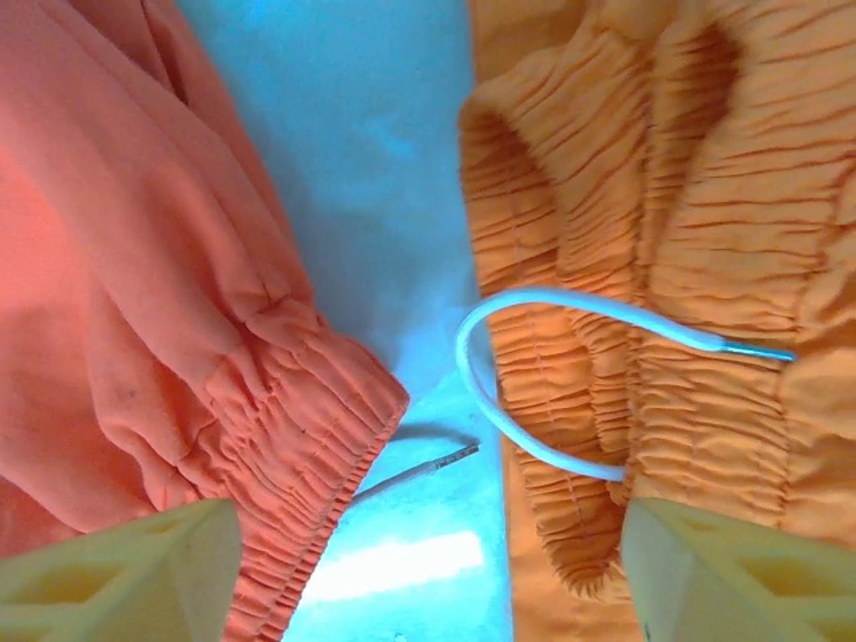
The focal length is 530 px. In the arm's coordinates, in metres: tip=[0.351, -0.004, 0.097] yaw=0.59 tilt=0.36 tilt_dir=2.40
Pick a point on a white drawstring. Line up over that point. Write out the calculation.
White drawstring: at (464, 355)
Going straight down, the gripper lands at: (451, 403)
Error right in the picture ≈ 0.005 m
Error up in the picture ≈ 0.018 m
Picture right, in the arm's axes = (cos(yaw), sin(yaw)) = (cos(0.59), sin(0.59)) = (0.831, 0.556)
Picture up, in the arm's axes = (-sin(yaw), cos(yaw)) = (-0.556, 0.831)
Move = error right * picture right + error up * picture up = 0.005 * (0.831, 0.556) + 0.018 * (-0.556, 0.831) = (-0.006, 0.018) m
Goal = tip + move = (0.351, -0.004) + (-0.006, 0.018) = (0.345, 0.014) m
Length of the move = sqrt((-0.006)^2 + 0.018^2) = 0.019 m
Lined up before moving (within 0.02 m)? 0.019 < 0.02, so yes
